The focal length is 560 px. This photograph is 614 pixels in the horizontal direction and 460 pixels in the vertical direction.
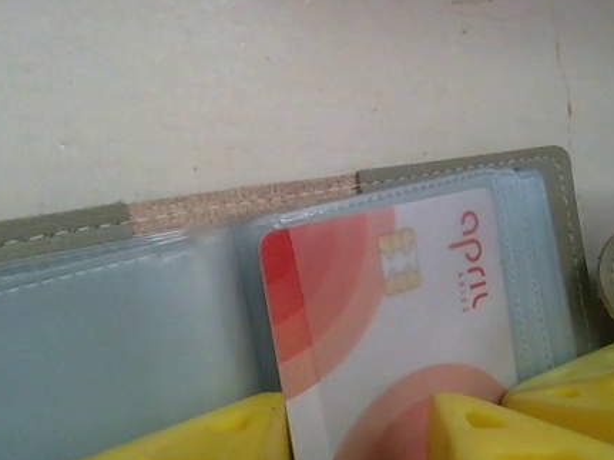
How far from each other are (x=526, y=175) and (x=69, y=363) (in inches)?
3.96

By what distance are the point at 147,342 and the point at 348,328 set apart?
32 mm

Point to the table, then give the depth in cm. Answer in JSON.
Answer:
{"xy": [321, 14], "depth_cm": 10.9}

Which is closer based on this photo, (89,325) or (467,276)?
(89,325)

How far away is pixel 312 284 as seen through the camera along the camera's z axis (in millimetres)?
93

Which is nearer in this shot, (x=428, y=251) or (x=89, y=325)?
(x=89, y=325)

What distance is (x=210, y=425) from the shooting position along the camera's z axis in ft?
0.265

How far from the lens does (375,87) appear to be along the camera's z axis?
114mm

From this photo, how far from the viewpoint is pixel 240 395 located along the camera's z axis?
0.092m

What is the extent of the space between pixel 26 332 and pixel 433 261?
6.8cm

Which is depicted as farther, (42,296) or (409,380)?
(409,380)

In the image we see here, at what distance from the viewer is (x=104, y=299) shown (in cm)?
8.5

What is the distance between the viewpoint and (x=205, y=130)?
98 millimetres

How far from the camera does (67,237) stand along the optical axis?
0.284 feet

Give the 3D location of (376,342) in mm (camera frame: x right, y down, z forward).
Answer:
(12, 20, 99)

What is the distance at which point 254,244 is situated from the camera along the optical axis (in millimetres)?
98

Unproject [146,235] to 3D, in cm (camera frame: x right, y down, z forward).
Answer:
(-2.6, 0.1, 9.2)

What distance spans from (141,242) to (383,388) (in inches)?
1.90
